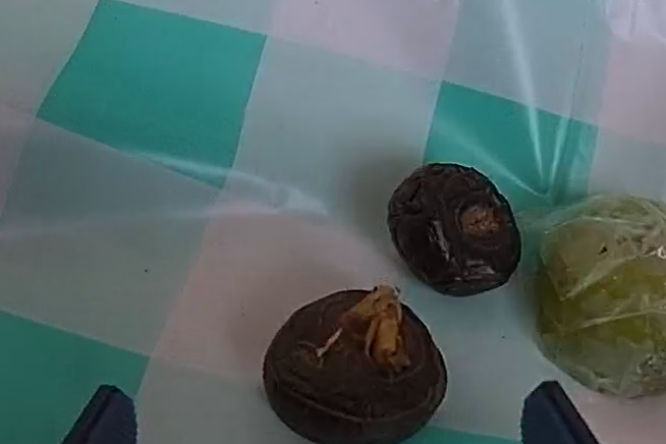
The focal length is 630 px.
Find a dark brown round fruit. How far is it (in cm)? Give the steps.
Location: (353, 371)
Endpoints: (277, 415), (428, 331)
Size in pixels = sqrt((428 - 277)**2 + (415 - 331)**2) = 173 px
Real size ~ 3.9 cm
Distance = focal length * real size / size in pixels = 630 * 3.9 / 173 = 14.2 cm
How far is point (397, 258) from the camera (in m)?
0.181
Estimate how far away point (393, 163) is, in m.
0.194
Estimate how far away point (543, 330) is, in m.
0.168
